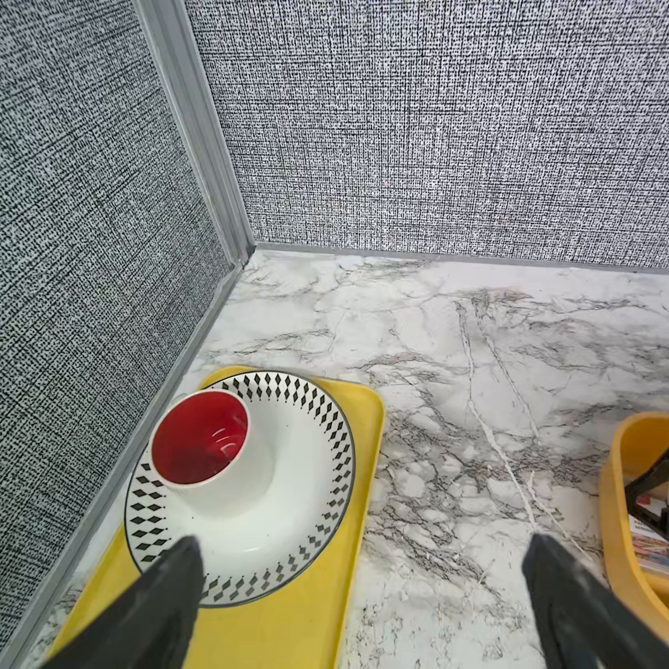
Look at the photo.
My fingers vs the diamond-rimmed plate at <304, 463>: how far apart, left to right? Answer: 52 mm to the left.
Approach-axis distance from fingertips to the diamond-rimmed plate at <304, 463>, please. Answer: 210 mm.
